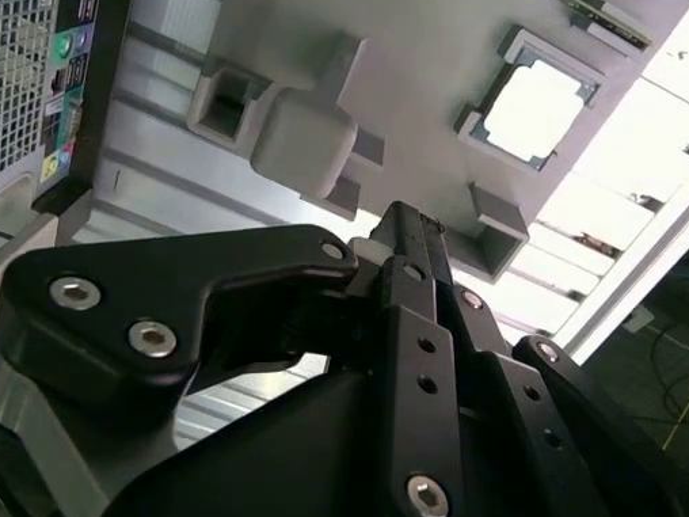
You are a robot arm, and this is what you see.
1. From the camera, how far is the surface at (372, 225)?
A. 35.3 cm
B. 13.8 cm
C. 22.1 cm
A. 35.3 cm
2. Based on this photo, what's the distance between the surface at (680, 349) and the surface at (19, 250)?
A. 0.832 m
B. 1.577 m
B. 1.577 m
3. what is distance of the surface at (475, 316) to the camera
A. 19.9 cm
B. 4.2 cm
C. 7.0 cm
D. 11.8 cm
D. 11.8 cm
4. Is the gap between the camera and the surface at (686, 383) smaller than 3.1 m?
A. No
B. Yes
B. Yes
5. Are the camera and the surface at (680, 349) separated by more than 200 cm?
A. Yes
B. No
B. No
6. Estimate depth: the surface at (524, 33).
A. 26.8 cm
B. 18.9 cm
A. 26.8 cm
